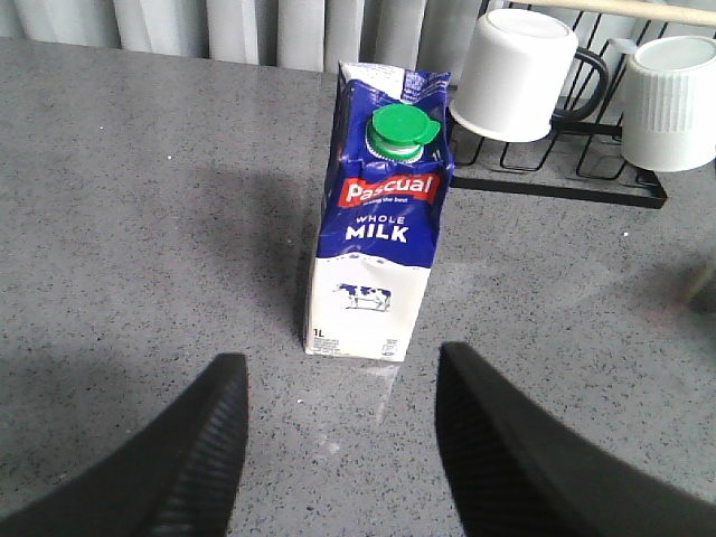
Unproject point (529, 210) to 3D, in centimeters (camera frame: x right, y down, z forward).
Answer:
(17.1, -3.3, 54.9)

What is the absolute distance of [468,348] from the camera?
0.110m

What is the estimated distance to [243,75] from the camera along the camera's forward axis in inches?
26.09

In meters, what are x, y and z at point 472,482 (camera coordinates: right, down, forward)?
(0.019, 0.040, 0.092)

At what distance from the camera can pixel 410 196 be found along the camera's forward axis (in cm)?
30.1

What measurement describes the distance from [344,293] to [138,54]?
0.482 metres

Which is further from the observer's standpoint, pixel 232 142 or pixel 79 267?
pixel 232 142

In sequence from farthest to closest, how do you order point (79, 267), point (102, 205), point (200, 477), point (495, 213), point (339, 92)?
point (495, 213) → point (102, 205) → point (79, 267) → point (339, 92) → point (200, 477)

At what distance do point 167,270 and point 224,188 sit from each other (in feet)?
0.358

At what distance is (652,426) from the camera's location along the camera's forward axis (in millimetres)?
397

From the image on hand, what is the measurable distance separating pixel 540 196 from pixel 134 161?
1.333ft

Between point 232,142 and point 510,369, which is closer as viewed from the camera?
point 510,369

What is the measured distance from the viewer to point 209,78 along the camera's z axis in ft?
2.128

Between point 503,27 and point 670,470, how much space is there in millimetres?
354

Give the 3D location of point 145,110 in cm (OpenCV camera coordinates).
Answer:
(-22.8, -14.3, 59.1)

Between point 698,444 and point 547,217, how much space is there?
0.768 ft

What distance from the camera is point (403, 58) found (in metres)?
0.693

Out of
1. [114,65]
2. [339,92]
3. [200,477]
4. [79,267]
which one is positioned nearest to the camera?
[200,477]

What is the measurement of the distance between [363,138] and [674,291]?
361 millimetres

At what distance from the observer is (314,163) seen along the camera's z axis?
56.3 centimetres

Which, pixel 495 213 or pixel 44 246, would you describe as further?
pixel 495 213

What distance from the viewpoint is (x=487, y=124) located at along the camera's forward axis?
488mm

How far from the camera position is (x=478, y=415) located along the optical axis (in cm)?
9.0
